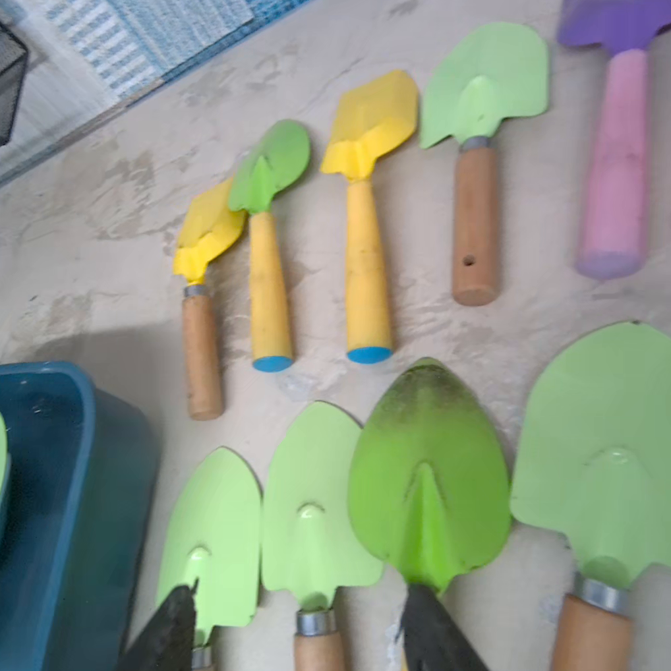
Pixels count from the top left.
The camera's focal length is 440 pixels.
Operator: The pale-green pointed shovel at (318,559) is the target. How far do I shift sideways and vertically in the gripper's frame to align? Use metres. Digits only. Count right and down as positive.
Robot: [0.008, 0.093]
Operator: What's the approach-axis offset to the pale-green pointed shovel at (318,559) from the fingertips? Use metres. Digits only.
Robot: 0.097
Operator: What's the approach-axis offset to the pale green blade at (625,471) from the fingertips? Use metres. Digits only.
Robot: 0.076
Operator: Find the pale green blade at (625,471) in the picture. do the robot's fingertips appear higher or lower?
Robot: lower
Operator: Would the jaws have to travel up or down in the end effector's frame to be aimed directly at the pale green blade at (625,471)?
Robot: down
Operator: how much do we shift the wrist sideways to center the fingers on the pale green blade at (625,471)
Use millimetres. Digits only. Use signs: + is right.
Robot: 126
